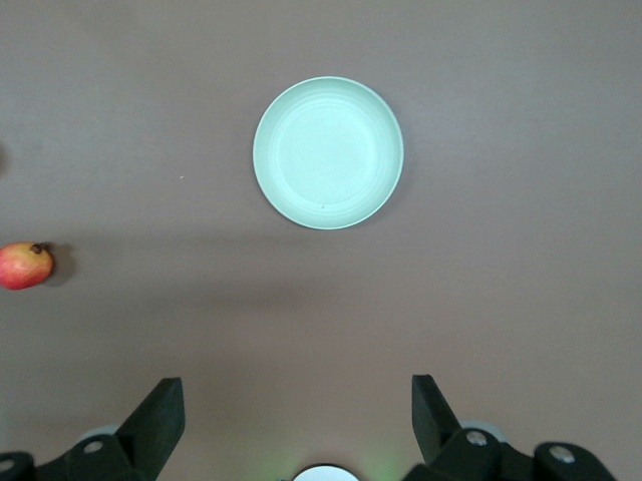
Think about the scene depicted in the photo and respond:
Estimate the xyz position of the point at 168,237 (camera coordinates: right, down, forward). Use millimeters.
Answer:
(-258, -7, 641)

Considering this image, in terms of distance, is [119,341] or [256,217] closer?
[256,217]

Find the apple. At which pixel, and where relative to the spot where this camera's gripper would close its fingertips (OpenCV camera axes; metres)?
(26,267), offset (-0.457, -0.020, 0.442)

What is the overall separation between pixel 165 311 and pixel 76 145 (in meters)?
0.31

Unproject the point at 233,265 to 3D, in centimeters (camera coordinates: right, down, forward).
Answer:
(-15.0, 3.8, 64.4)

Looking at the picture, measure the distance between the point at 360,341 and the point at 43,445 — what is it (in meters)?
0.64

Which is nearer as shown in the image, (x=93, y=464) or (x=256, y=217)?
(x=93, y=464)

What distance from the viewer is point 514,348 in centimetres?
64.3

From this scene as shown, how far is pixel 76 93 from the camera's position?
608 millimetres

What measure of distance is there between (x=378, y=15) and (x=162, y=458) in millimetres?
610

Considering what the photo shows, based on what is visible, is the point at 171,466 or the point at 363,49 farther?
the point at 171,466

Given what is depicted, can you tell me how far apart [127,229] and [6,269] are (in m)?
0.18

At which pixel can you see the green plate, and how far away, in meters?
(328, 152), 0.601 meters

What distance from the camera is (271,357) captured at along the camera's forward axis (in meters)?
0.67

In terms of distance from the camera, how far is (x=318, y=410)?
0.68 metres

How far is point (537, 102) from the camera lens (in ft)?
1.88

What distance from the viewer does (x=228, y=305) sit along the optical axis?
0.66 meters

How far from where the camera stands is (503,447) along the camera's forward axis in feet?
0.33

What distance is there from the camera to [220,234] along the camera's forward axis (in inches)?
25.03
